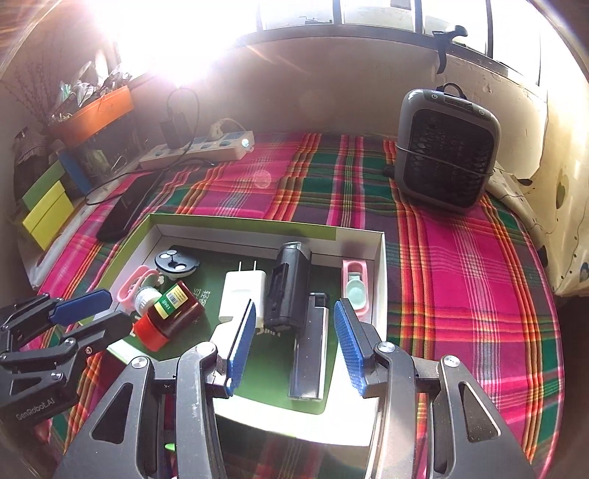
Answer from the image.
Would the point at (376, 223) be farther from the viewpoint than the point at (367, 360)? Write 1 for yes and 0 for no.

1

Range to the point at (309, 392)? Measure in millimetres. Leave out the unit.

119

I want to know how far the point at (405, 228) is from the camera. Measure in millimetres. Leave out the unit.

215

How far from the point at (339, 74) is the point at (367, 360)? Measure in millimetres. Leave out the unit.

410

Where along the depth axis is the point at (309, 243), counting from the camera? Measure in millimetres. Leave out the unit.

190

